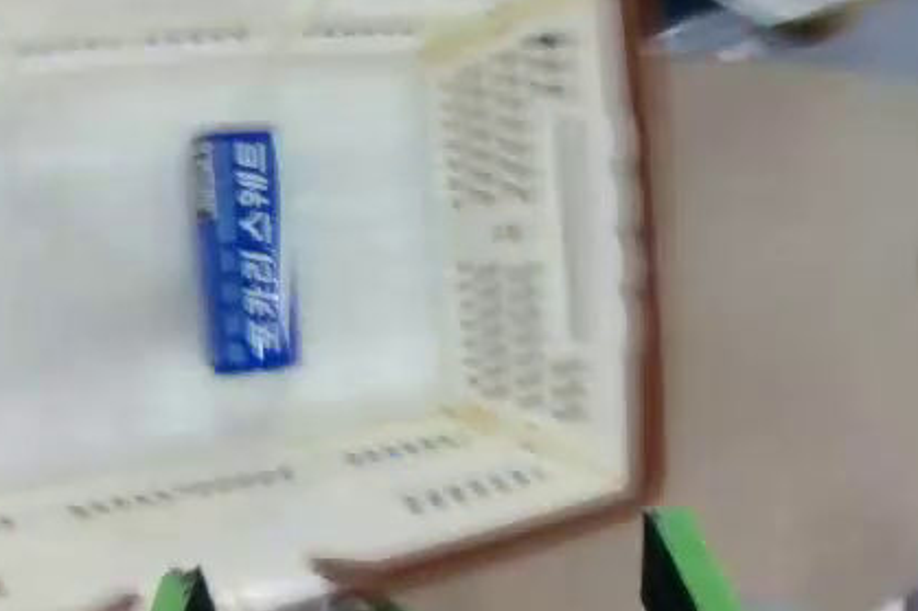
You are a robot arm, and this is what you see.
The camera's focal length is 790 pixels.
Looking at this picture, how long is the blue can?
A: 13.1 centimeters
B: 1.7 centimeters
C: 6.6 centimeters
D: 3.4 centimeters
=> A
Would a 9.7 centimeters slot accommodate the blue can widthwise?
A: Yes
B: No
=> A
